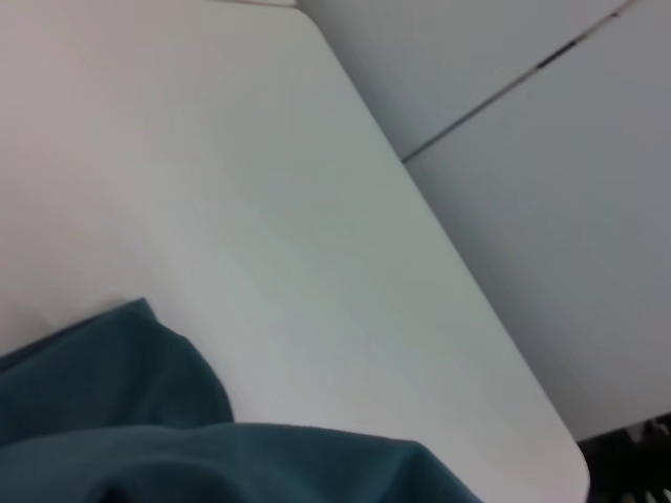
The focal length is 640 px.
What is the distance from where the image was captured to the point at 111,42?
1.476 ft

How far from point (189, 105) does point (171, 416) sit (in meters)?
0.25

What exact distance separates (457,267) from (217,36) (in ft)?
1.13

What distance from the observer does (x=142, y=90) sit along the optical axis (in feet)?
1.48

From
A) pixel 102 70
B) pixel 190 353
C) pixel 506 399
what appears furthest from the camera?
pixel 506 399

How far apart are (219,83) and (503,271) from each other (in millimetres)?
392

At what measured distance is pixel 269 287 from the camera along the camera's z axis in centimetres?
45.4

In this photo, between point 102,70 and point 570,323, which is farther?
point 570,323

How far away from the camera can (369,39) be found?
0.72m

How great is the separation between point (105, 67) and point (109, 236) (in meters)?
0.13

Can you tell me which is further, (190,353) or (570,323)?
(570,323)

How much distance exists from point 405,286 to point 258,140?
0.19m

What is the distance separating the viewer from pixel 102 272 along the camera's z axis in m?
0.35

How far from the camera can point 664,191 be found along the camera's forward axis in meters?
0.63

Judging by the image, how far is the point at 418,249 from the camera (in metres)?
0.65

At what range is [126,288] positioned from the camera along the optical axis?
1.188 ft

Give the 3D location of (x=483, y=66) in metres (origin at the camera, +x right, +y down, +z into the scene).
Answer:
(0.162, -0.199, 0.672)

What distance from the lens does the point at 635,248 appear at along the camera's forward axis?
661 mm

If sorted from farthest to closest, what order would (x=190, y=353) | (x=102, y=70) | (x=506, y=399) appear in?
(x=506, y=399)
(x=102, y=70)
(x=190, y=353)

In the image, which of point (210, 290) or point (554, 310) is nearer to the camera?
point (210, 290)

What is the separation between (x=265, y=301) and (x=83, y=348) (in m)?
0.15

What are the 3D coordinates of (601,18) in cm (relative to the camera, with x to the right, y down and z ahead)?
(25.7, -22.4, 60.8)

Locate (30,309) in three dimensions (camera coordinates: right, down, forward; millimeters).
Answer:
(-145, 26, 315)
